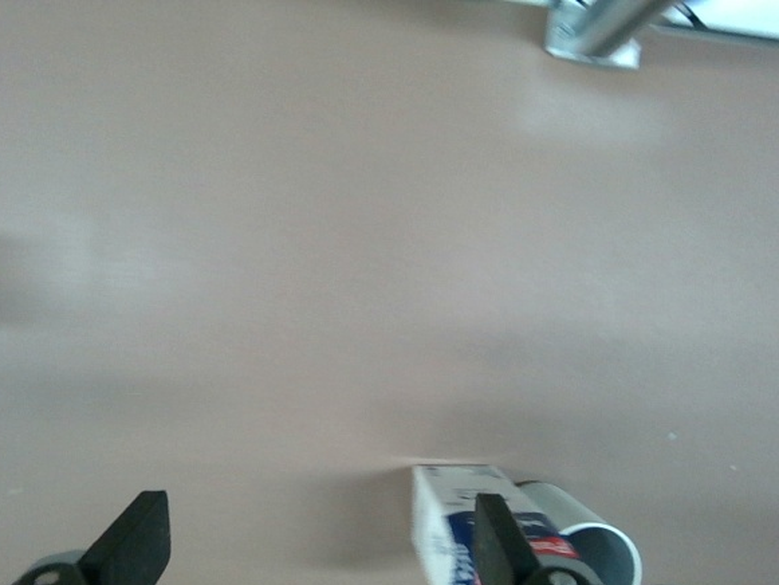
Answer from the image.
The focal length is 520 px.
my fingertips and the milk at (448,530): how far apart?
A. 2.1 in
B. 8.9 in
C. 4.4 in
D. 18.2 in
B.

